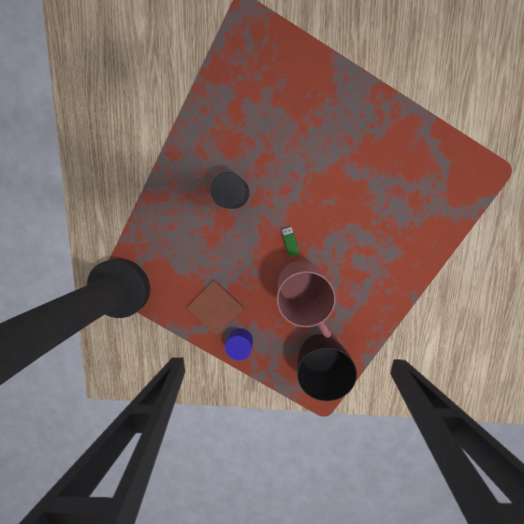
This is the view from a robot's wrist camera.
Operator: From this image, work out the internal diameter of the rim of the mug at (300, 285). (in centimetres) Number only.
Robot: 6.7
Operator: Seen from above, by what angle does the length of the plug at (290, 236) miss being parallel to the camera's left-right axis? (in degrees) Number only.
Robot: 73
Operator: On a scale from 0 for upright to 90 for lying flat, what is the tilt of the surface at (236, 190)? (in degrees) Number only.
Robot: 90
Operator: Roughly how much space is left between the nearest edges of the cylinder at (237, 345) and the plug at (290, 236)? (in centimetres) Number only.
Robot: 13.3
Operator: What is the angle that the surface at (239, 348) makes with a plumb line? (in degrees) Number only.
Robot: 90
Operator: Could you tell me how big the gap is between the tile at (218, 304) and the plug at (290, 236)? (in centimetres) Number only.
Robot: 10.4
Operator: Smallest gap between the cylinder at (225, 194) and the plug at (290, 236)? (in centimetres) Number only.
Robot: 6.4
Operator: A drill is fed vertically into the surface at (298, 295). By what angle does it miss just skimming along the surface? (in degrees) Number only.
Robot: 90
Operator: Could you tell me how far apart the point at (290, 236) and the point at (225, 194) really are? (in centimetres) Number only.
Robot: 10.8
